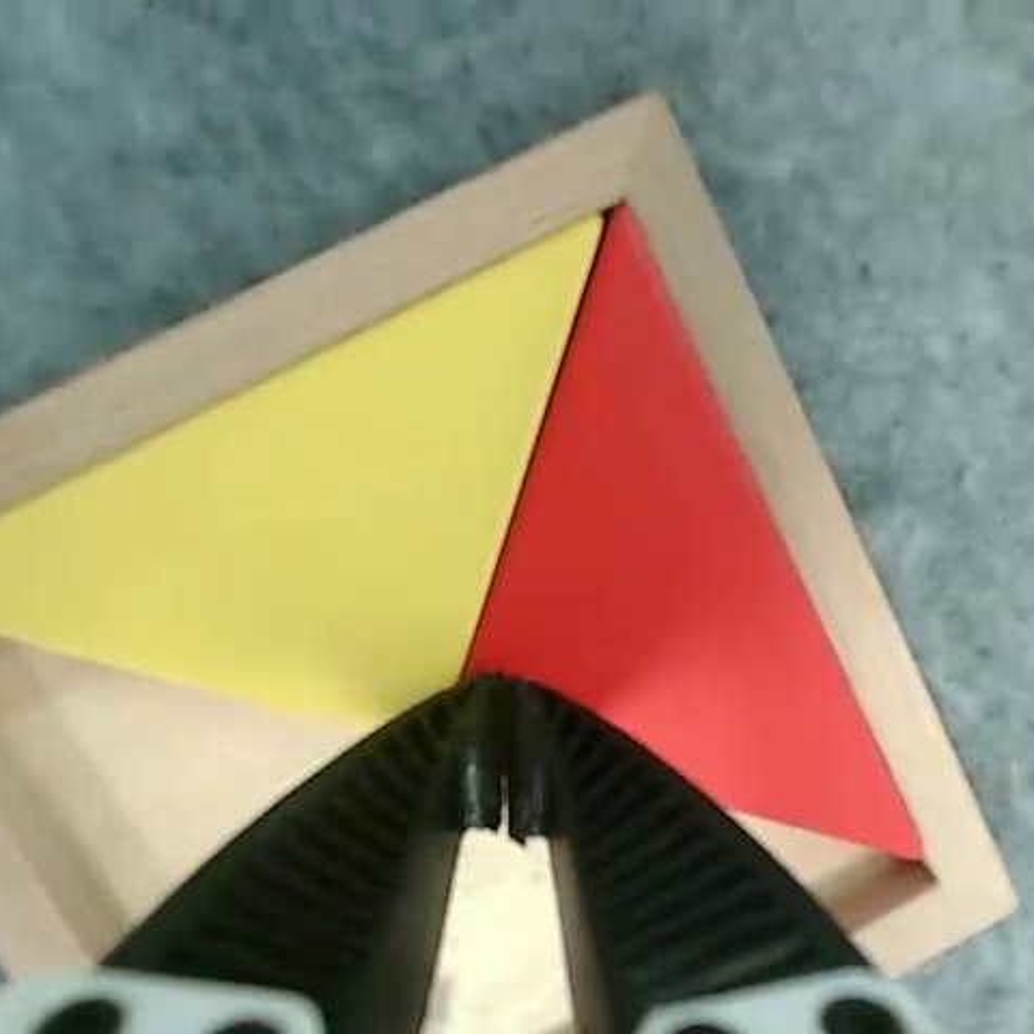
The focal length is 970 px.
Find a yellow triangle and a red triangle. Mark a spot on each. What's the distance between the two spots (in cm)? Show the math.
Yellow triangle: pixel (289, 528), depth ~ 11.6 cm
Red triangle: pixel (686, 582), depth ~ 12.3 cm
Difference across the image ~ 4.9 cm
Depth difference = 12.3 - 11.6 = 0.7 cm
Total distance = sqrt(difference across the image**2 + depth difference**2) = sqrt(4.9**2 + 0.7**2) = 4.9 cm
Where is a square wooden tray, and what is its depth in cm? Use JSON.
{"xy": [761, 466], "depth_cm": 12.3}
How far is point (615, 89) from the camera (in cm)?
12.4
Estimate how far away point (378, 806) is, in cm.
9.7
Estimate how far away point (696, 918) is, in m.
0.085
